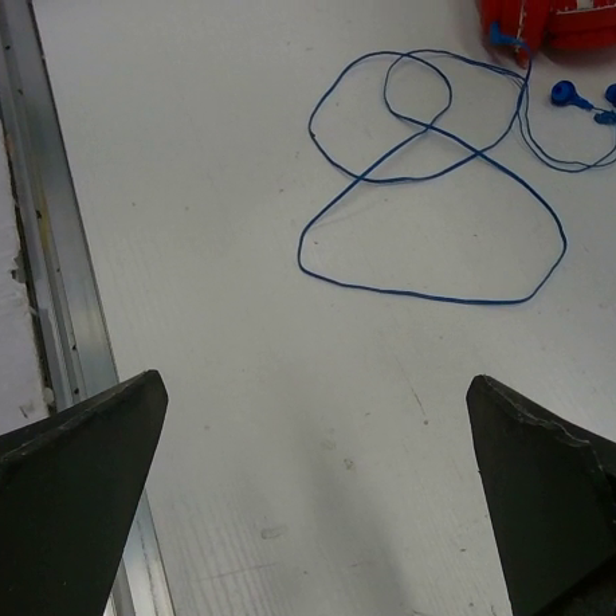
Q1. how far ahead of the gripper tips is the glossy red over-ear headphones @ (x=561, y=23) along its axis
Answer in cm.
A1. 31.9cm

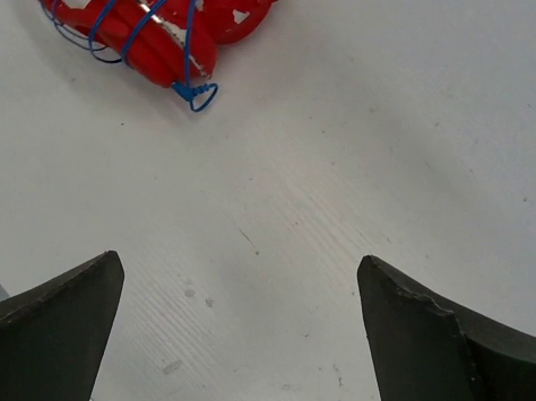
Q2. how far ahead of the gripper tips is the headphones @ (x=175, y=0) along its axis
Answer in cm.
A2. 17.3cm

